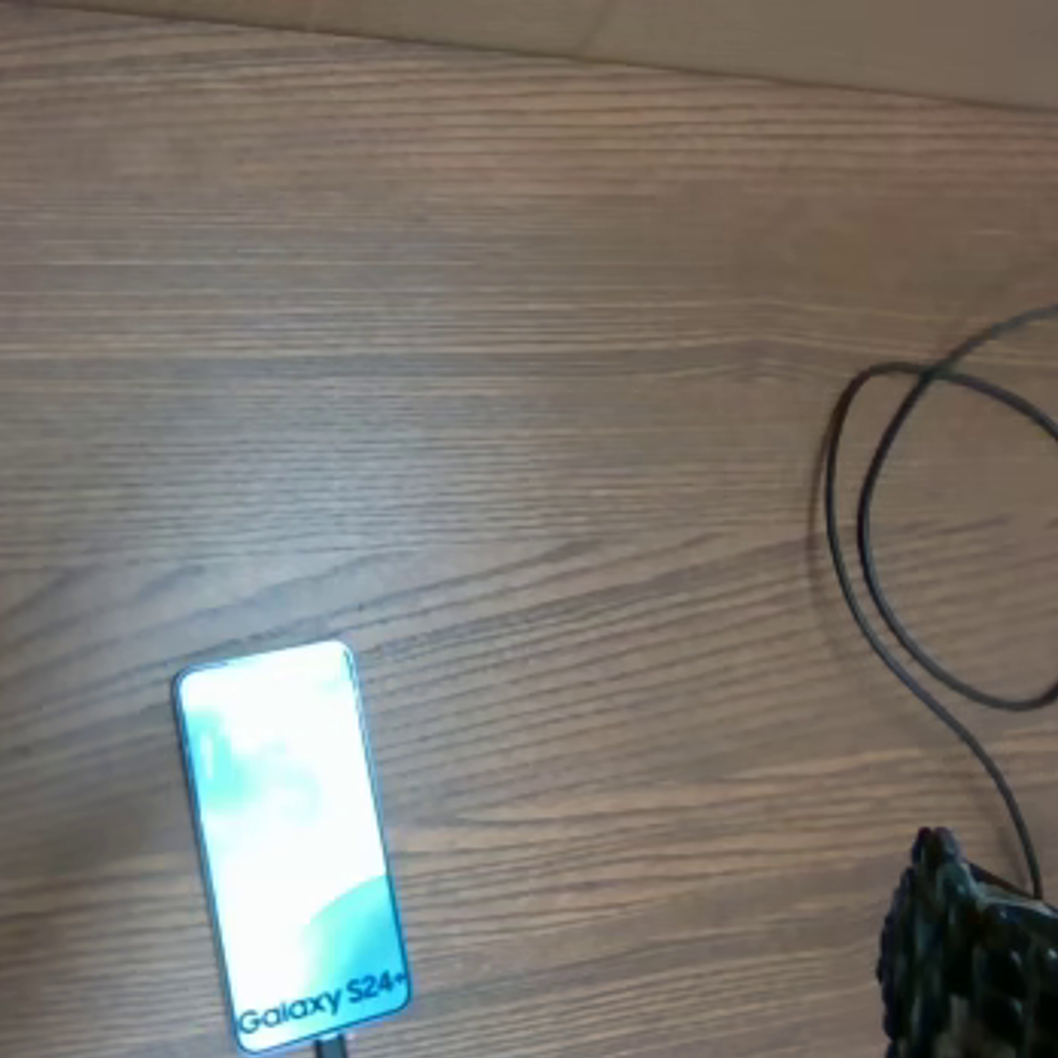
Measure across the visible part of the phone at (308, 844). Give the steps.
Physical span ≈ 7.6 cm
Edge pixels: (202, 864), (385, 831)
Span in pixels = √((385 - 202)² + (864 - 831)²) = 186 px
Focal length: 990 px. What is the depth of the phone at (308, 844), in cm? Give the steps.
Distance from the camera = focal length × physical span / span in pixels = 990 × 7.6 / 186 = 40.5 cm
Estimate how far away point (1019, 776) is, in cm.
54.0
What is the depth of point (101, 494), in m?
0.417
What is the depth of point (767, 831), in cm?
48.8
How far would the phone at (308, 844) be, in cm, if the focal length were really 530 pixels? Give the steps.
Distance from the camera = focal length × physical span / span in pixels = 530 × 7.6 / 186 = 21.7 cm
